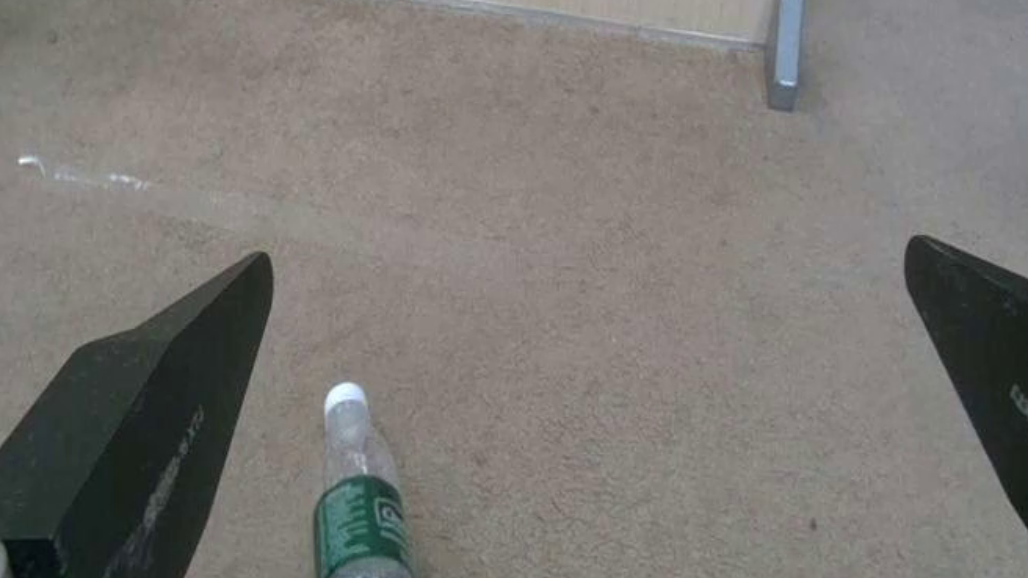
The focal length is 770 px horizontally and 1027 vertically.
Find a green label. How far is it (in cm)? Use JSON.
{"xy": [359, 514], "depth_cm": 47.5}
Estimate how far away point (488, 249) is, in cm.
76.0
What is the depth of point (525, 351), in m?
0.676
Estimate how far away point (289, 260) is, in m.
0.720
